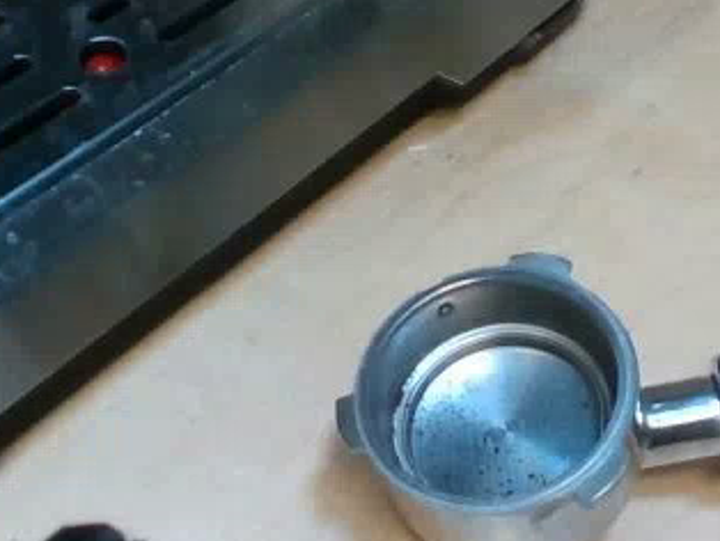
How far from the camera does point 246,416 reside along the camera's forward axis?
32.9cm

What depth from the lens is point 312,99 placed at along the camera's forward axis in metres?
0.340

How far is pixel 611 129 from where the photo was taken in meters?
0.398

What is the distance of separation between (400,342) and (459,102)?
11.4 centimetres

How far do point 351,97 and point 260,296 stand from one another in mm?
55

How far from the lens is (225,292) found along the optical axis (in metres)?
0.354

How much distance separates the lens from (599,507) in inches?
11.44

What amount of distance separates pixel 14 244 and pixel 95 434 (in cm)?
5.6

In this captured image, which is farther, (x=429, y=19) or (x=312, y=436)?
(x=429, y=19)

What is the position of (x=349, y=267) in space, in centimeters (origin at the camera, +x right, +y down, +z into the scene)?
(-0.3, -0.1, 36.1)

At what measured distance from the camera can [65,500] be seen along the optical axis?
31.3cm

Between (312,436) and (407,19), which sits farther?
(407,19)

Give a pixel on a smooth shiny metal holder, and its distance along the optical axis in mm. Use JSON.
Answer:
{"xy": [498, 429], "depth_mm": 308}

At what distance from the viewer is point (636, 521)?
1.028 ft

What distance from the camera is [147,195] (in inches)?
12.16

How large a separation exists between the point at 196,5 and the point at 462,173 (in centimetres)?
8.9

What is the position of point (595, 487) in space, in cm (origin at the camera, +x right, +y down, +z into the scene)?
(4.8, 4.5, 28.3)

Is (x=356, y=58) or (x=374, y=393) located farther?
(x=356, y=58)

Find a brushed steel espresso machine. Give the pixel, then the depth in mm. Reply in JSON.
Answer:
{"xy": [189, 147], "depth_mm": 317}
